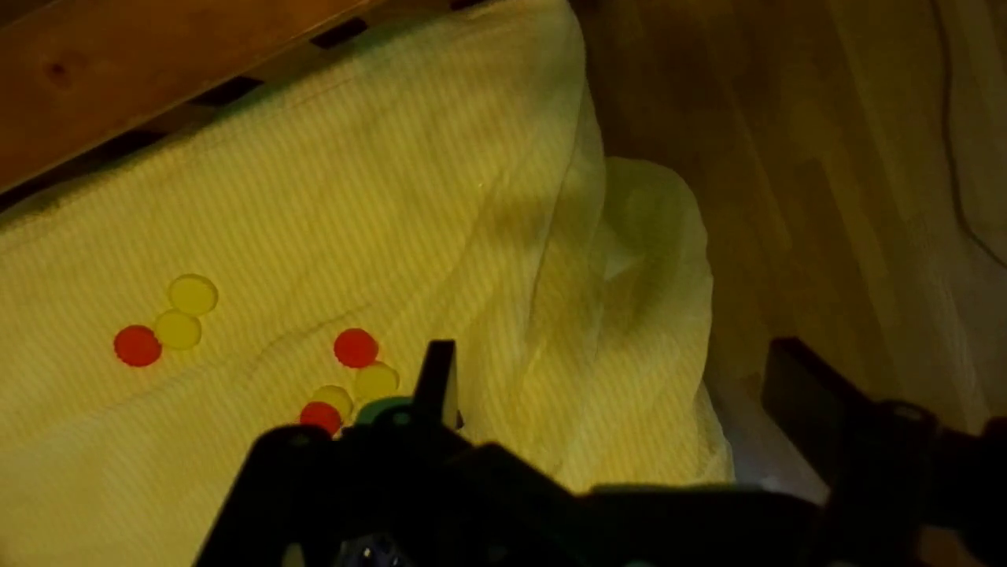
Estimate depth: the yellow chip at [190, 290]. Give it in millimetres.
419 millimetres

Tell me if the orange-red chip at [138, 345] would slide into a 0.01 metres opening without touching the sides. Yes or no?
No

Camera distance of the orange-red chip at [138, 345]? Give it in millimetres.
430 millimetres

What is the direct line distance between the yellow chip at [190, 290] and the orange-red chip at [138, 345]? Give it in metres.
0.062 metres

